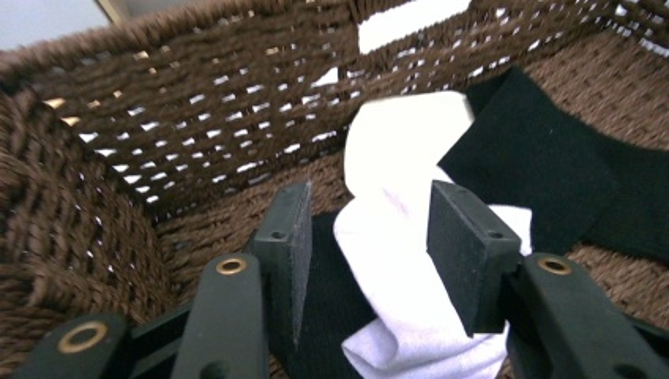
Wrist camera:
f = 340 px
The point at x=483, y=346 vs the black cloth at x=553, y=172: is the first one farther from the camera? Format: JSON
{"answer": false}

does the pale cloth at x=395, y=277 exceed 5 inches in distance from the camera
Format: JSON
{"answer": true}

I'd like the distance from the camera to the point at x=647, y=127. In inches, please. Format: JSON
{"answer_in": 8.9}

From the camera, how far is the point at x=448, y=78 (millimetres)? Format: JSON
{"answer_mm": 229}

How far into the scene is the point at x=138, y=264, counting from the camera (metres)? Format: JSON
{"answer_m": 0.157}

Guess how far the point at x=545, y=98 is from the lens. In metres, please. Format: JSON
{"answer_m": 0.184}

